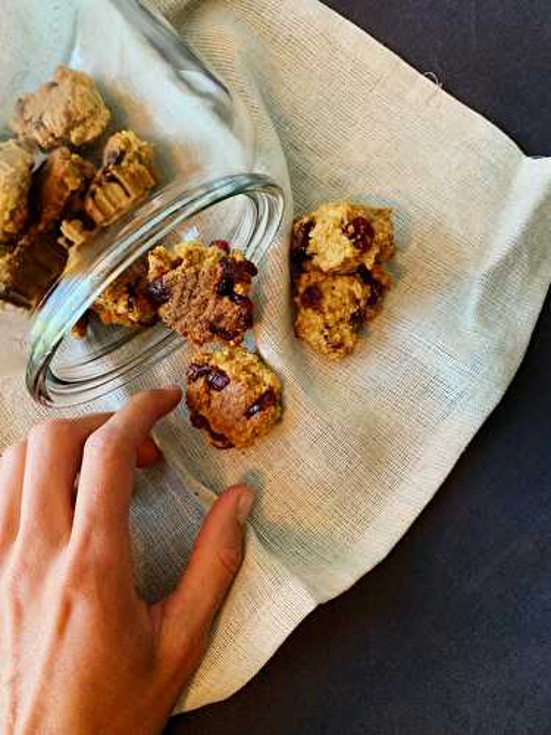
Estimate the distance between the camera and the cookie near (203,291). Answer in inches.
about 17.4 in
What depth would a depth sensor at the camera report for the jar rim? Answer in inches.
about 16.0 in
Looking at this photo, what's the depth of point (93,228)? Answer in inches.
about 15.7 in
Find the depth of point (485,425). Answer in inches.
about 18.4 in
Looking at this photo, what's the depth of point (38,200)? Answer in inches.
about 15.4 in
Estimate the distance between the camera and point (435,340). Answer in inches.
about 18.3 in
